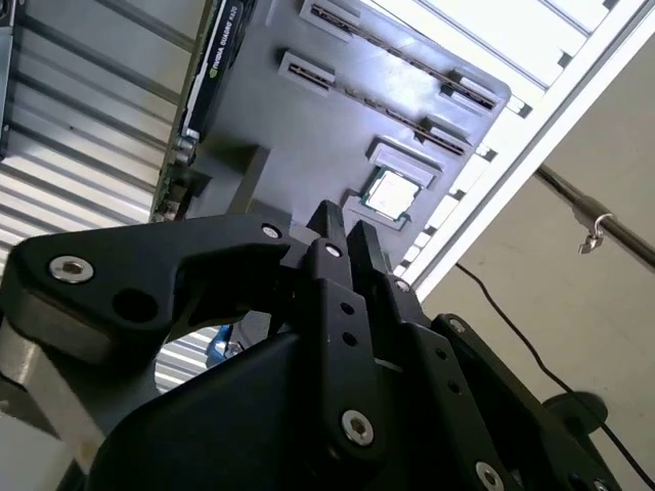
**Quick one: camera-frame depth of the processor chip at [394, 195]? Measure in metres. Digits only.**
0.318

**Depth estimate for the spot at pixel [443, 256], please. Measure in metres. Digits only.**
0.371

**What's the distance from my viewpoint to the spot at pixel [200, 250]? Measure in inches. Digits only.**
3.5

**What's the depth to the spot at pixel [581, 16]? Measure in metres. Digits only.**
0.269

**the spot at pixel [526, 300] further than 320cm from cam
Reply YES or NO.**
NO

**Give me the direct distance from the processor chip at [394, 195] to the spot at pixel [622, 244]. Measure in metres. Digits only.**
0.274

